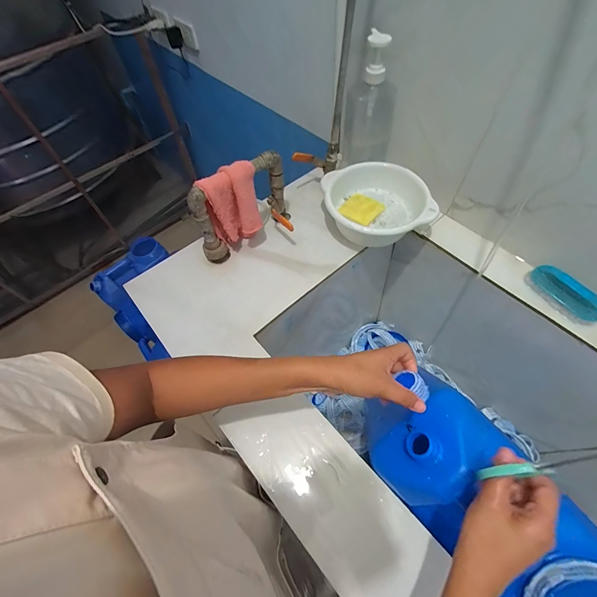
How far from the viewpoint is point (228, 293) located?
57.6 cm

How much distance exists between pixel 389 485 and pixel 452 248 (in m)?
0.458

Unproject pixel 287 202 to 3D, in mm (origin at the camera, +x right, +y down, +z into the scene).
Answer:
(-25, -221, 696)

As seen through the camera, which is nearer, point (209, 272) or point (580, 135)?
point (580, 135)

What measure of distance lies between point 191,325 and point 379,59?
0.568 meters

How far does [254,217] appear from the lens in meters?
0.566

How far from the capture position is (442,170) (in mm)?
614

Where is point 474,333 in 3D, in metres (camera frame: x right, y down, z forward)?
(0.461, 0.092, 0.789)

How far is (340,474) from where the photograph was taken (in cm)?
43.2

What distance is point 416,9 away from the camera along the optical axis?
468 millimetres

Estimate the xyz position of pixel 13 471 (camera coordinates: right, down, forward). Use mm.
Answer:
(-153, 93, 162)

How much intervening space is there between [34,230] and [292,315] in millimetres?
1414

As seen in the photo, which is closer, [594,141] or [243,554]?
[243,554]

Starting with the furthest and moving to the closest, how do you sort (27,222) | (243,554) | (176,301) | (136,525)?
(27,222)
(176,301)
(243,554)
(136,525)

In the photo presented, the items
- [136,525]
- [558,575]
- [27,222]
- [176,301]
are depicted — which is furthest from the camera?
[27,222]

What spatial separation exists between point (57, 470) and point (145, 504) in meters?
0.059

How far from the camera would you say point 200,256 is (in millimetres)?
621

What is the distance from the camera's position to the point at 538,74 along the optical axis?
417mm

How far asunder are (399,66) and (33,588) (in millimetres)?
733

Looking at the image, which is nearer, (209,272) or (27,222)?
(209,272)

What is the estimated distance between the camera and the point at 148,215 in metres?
1.847

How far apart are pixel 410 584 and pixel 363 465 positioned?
130 mm

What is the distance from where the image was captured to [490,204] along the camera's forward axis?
22.39 inches
